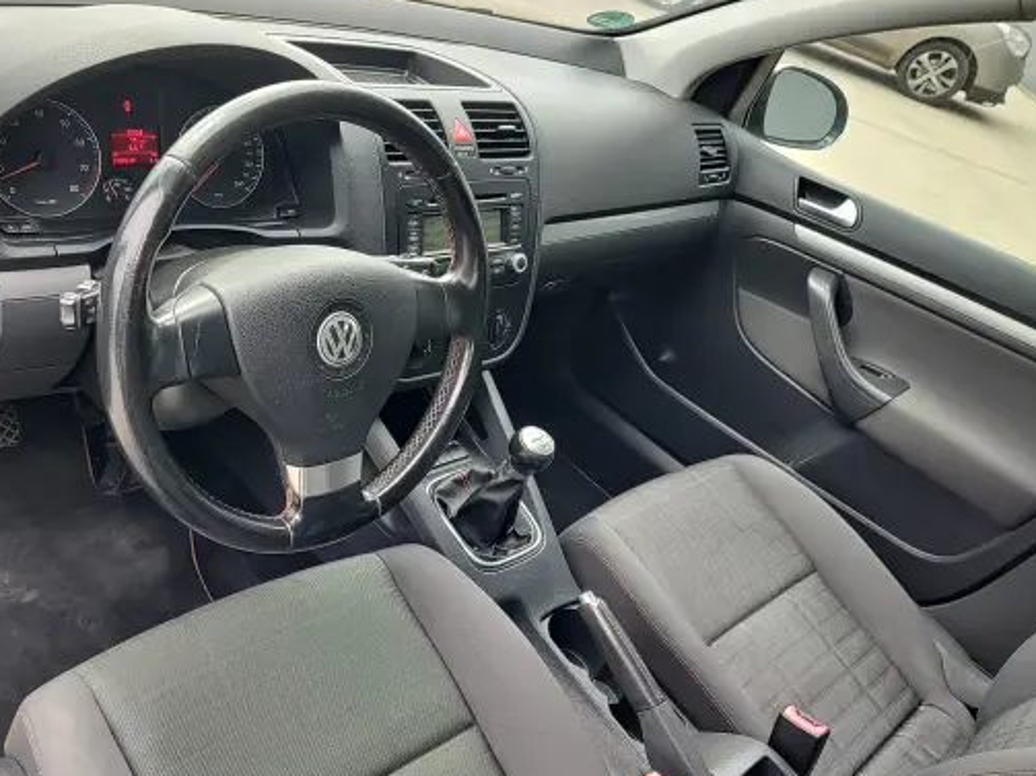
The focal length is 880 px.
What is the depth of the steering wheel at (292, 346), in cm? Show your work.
Edges: (292, 82), (292, 553)
Actual size ≈ 38.3 cm
Apparent size = 553 − 82 = 471 px
Depth = focal length × actual size ÷ apparent size = 880 × 38.3 ÷ 471 = 71.6 cm
